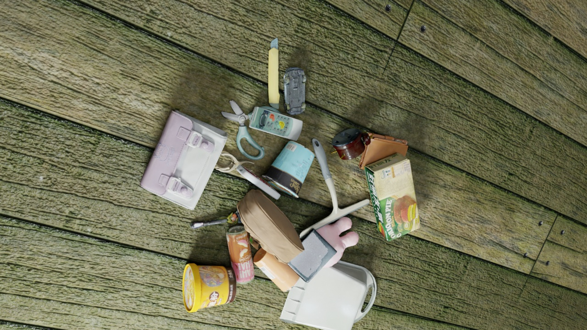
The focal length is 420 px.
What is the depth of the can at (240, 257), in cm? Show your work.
Opposite edges: (235, 225), (246, 283)
True size across the view ≈ 15.7 cm
Apparent size = √((246 − 235)² + (283 − 225)²) = 59 px
Distance = focal length × true size / apparent size = 420 × 15.7 / 59 = 111.8 cm
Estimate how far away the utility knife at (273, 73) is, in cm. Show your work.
Opposite edges: (272, 39), (274, 108)
True size across the view ≈ 17.2 cm
Apparent size = √((274 − 272)² + (108 − 39)²) = 69 px
Distance = focal length × true size / apparent size = 420 × 17.2 / 69 = 104.7 cm
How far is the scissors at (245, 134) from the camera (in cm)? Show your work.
Opposite edges: (230, 100), (258, 160)
True size across the view ≈ 16.8 cm
Apparent size = √((258 − 230)² + (160 − 100)²) = 66 px
Distance = focal length × true size / apparent size = 420 × 16.8 / 66 = 106.9 cm
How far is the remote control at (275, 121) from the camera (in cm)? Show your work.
Opposite edges: (250, 115), (301, 131)
True size across the view ≈ 13.6 cm
Apparent size = √((301 − 250)² + (131 − 115)²) = 53 px
Distance = focal length × true size / apparent size = 420 × 13.6 / 53 = 107.8 cm
